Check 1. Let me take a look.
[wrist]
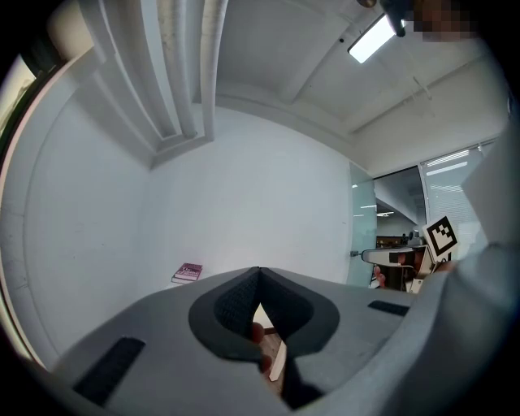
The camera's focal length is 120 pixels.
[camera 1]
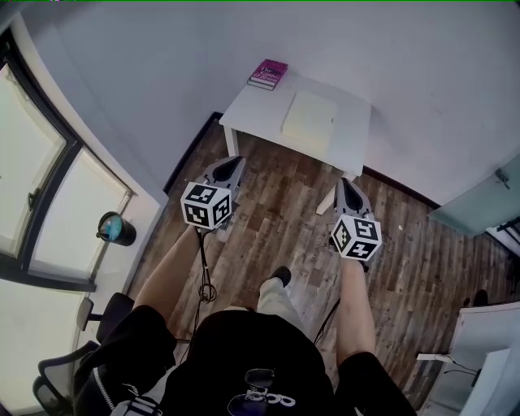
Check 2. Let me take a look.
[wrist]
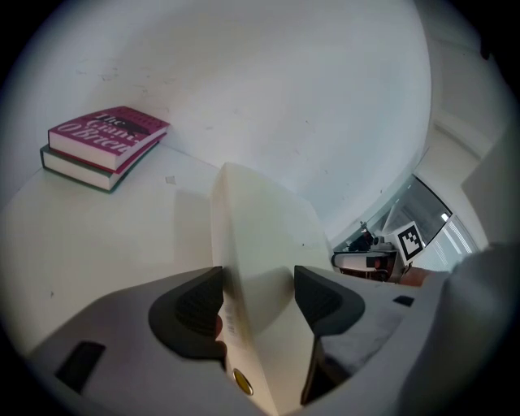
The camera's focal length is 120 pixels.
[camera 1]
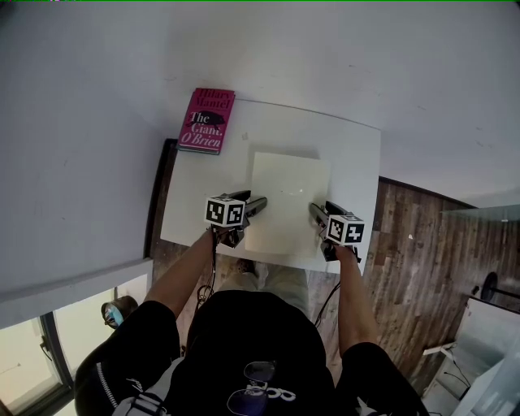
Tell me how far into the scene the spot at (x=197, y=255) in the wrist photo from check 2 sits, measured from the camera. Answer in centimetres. About 16.7 cm.
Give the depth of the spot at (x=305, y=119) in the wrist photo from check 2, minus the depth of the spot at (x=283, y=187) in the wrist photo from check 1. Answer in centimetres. -92.9 cm.
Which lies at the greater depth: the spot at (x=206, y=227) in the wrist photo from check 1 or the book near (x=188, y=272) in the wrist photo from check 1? The spot at (x=206, y=227) in the wrist photo from check 1.
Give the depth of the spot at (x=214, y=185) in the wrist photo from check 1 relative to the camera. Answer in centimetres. About 108.5 cm.
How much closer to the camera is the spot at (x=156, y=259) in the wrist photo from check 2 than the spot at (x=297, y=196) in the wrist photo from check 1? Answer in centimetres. 121.2 cm.
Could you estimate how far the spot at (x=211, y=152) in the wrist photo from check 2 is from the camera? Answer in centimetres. About 36.1 cm.
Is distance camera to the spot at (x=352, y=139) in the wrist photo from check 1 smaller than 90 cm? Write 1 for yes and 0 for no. 0
